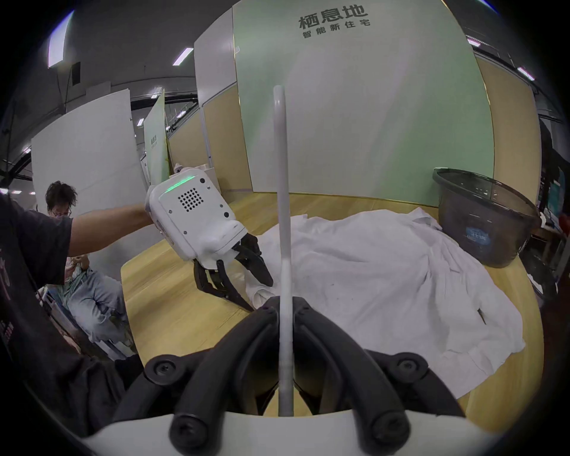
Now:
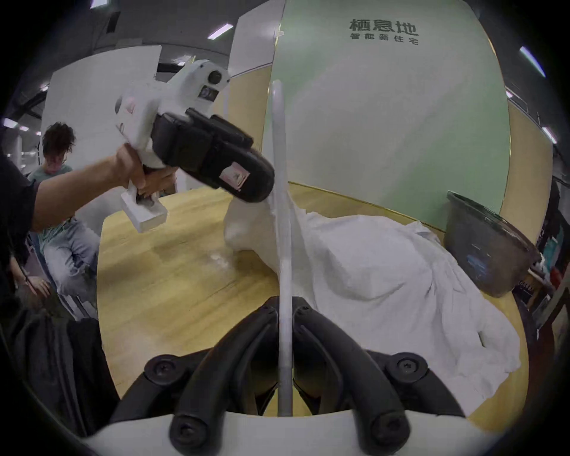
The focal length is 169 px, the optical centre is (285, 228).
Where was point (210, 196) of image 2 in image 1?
hidden
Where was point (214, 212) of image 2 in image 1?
hidden
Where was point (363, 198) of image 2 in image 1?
[354, 193]
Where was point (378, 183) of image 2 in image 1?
[366, 176]
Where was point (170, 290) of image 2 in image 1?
[195, 325]
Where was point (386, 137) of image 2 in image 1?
[362, 128]
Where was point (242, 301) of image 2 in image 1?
hidden
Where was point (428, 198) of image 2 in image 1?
[418, 179]
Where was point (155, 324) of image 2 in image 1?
[189, 355]
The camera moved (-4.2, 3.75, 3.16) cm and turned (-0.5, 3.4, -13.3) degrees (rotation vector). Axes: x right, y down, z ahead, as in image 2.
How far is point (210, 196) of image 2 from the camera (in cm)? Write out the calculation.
In image 1: hidden, so can't triangulate
Depth by eye ≈ 54.6 cm
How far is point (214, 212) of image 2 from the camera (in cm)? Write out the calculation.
In image 1: hidden, so can't triangulate
Depth by eye ≈ 43.6 cm
